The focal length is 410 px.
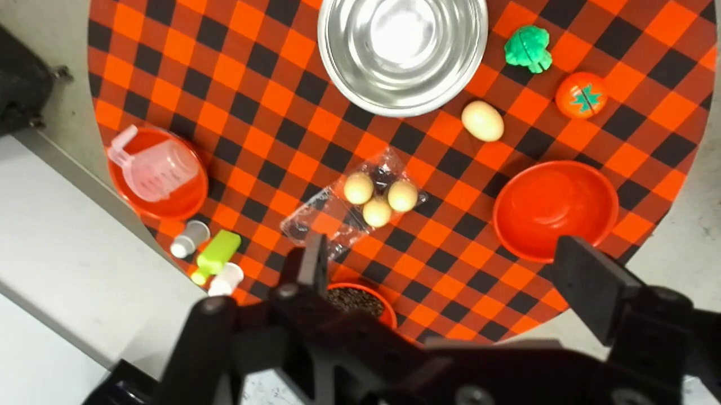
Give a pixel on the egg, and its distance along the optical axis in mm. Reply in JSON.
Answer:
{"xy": [483, 121], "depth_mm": 551}

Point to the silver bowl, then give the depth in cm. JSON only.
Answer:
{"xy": [403, 62], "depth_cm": 55.2}

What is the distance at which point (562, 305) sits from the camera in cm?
71.3

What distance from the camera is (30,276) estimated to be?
52.18 inches

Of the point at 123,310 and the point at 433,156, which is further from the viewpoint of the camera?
the point at 123,310

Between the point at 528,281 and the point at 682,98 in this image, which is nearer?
the point at 682,98

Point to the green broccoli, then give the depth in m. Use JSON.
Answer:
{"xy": [529, 49], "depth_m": 0.499}

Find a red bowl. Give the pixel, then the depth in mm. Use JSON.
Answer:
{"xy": [554, 208], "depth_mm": 634}

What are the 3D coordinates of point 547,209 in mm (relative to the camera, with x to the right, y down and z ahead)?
(286, 8, 637)

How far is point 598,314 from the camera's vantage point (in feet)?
0.44

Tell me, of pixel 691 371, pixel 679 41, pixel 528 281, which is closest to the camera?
pixel 691 371

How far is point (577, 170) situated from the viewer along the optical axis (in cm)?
56.9

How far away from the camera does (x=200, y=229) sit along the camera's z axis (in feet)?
2.31

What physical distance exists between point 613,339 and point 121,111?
75.0cm

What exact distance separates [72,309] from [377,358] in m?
1.63

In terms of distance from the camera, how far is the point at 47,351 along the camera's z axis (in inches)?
49.36

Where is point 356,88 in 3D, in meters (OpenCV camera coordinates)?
(-0.008, -0.151, 0.540)

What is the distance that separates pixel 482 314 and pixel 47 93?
167.6cm

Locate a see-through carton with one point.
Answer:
(327, 220)

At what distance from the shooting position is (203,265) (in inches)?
26.66

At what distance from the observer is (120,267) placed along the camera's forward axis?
62.04 inches

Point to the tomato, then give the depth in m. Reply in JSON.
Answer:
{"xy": [581, 96], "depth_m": 0.521}

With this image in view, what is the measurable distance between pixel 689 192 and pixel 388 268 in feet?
3.77
